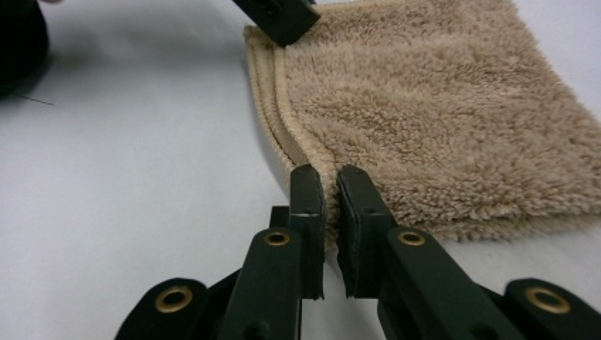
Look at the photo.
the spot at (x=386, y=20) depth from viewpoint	6.4 inches
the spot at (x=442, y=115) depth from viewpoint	5.1 inches
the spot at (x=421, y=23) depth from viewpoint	6.5 inches
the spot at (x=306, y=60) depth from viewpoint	6.3 inches
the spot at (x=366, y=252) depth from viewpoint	2.9 inches
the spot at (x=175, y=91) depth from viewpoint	6.6 inches
